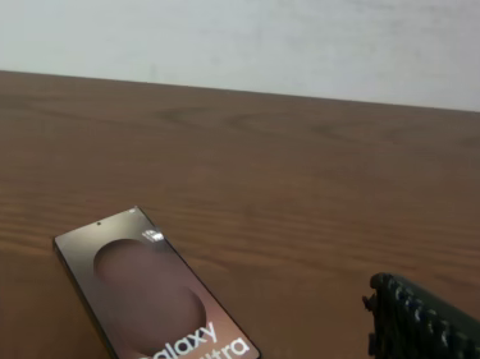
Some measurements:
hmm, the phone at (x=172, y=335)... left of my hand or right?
left
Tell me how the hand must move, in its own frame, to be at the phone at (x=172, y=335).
1.2 cm left, 14.7 cm down and 11.1 cm forward
